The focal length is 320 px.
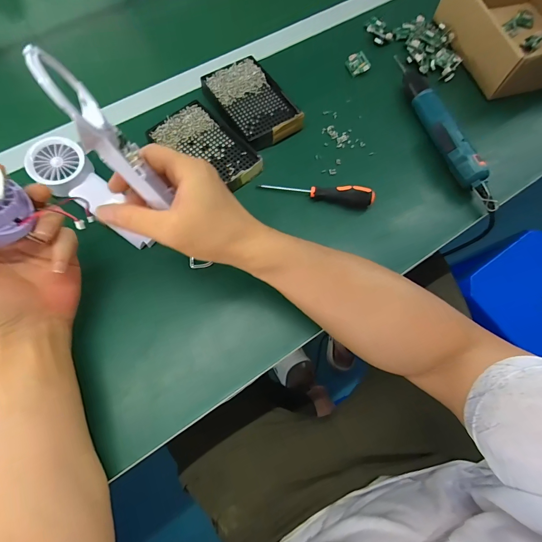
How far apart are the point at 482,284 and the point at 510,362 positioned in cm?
92.5

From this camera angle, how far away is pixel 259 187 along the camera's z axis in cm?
42.1

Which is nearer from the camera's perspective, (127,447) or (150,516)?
(127,447)

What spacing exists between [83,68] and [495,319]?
4.263 feet

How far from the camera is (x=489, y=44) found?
452mm

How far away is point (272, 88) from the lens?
460mm

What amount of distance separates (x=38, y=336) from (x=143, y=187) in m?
0.169

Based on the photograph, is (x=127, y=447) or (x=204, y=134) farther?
(x=204, y=134)

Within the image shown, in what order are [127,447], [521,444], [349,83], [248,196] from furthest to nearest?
[349,83]
[248,196]
[127,447]
[521,444]

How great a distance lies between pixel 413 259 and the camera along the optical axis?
453mm

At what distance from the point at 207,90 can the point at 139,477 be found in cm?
109.7

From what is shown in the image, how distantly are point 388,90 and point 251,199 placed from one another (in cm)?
27.3

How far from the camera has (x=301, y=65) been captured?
492mm

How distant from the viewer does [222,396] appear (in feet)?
1.113

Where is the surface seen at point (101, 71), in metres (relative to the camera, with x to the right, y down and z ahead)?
(-0.268, -0.316, 0.497)

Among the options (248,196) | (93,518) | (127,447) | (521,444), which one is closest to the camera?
(521,444)

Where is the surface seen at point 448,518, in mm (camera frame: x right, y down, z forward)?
(178, 248, 321)

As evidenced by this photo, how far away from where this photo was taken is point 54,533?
0.780 ft

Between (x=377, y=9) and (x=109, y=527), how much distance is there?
2.552ft

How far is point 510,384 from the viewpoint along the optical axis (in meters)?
0.260

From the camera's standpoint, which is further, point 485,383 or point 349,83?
point 349,83

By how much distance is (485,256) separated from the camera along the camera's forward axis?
998 mm

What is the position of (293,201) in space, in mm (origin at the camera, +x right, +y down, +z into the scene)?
(30, -94, 423)
